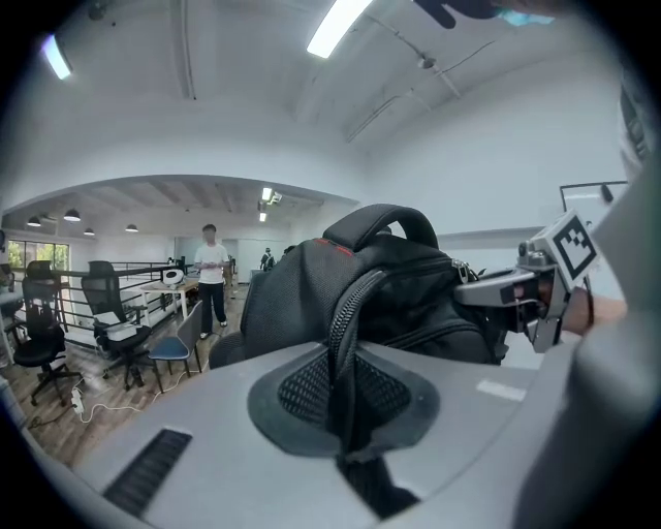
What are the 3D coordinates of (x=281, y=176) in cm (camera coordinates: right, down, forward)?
(-67.8, -113.5, 181.8)

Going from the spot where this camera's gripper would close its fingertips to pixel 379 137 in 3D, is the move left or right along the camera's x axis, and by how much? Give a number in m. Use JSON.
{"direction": "right", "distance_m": 0.739}

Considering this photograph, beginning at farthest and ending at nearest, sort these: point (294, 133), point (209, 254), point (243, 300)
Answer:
point (243, 300) → point (209, 254) → point (294, 133)

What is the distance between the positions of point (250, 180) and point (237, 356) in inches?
79.79

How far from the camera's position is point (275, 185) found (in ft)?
6.156

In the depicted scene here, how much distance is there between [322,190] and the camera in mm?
2094

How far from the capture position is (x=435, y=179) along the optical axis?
1.476 metres

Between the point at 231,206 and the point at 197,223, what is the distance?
4.937 feet

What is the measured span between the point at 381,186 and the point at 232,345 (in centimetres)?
255.9

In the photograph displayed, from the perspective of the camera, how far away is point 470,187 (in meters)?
1.151

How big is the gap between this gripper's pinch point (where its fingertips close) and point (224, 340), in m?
0.355

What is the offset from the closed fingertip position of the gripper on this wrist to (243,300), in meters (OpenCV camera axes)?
(-2.620, 1.013, 3.971)

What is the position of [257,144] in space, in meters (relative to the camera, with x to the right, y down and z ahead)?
(-0.993, -1.562, 1.628)

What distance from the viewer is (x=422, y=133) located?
4.907ft

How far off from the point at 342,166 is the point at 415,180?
114.1 cm

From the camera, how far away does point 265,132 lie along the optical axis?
165.3 centimetres

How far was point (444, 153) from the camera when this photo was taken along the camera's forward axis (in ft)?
4.330

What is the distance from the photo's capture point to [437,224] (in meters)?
1.518

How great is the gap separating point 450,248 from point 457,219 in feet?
1.083

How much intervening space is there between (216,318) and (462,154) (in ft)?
15.176

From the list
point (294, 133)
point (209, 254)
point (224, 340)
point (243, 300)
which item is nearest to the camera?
point (224, 340)

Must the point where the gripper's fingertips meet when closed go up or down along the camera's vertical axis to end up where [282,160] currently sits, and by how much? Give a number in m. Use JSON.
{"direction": "up", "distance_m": 1.423}

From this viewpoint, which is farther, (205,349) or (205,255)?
(205,255)

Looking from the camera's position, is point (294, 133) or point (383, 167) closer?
point (294, 133)

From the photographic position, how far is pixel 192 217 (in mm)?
4656

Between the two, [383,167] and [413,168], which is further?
[383,167]

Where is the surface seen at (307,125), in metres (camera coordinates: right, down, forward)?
(-0.401, -2.102, 1.901)
